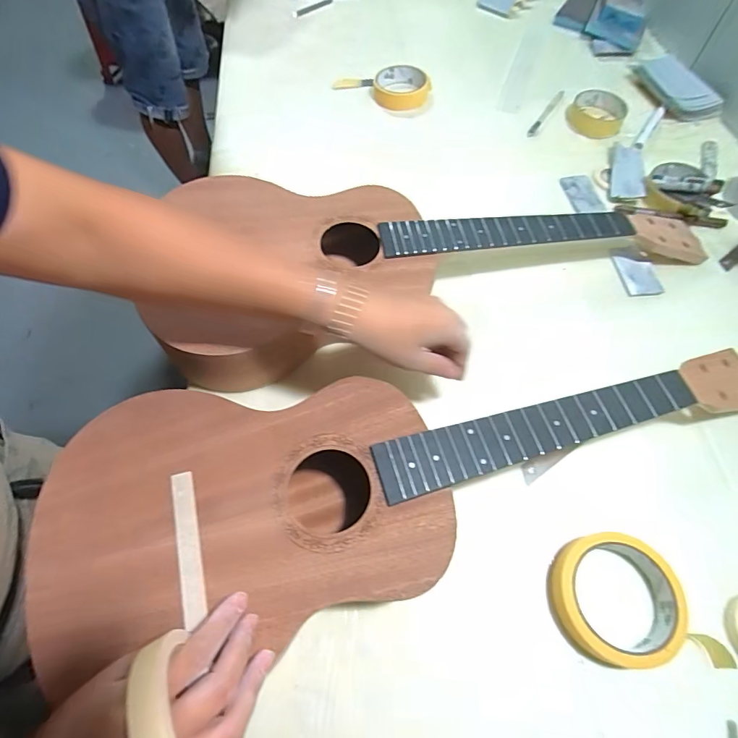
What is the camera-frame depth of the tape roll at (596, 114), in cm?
64.5
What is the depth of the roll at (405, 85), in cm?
68.5
